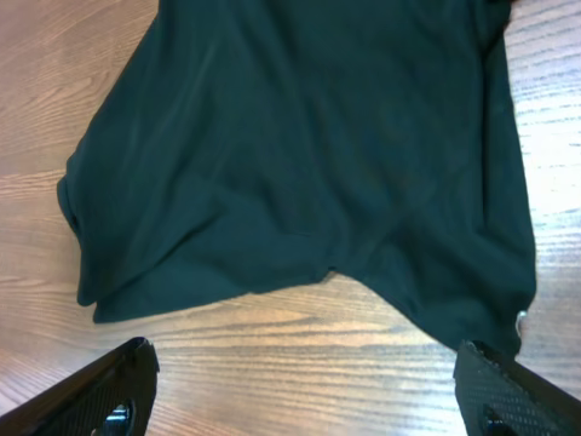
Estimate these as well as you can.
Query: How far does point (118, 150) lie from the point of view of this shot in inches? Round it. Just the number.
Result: 19
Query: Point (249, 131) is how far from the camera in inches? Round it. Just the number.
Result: 15
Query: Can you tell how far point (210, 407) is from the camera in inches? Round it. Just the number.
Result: 16
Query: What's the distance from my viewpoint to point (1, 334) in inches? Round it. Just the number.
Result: 26
